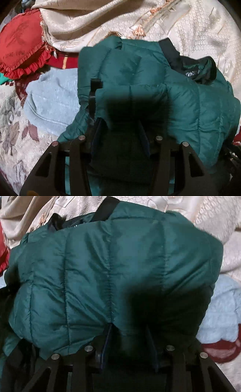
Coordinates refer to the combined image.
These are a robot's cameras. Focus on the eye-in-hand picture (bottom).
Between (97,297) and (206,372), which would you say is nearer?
(206,372)

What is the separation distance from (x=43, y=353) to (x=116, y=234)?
0.186 meters

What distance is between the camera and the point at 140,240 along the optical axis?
119 mm

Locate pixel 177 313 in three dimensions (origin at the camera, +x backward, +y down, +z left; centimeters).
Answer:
(-11.0, 2.1, -6.0)

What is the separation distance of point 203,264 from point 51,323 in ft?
0.652

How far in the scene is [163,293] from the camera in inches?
4.54

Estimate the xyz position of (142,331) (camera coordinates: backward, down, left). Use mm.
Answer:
(-113, 39, -23)

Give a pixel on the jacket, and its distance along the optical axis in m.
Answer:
(107, 269), 0.124 m

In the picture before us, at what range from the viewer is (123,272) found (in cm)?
12.1

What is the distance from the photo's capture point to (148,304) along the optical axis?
0.383ft

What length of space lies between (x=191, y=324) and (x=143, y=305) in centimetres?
5.9

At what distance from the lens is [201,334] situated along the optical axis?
0.136m

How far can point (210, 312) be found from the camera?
0.133 m

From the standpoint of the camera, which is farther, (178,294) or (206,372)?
(178,294)

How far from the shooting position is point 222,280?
14.1cm

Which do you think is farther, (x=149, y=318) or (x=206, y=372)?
(x=149, y=318)

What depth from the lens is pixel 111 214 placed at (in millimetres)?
159

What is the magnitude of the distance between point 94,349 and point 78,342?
0.053m
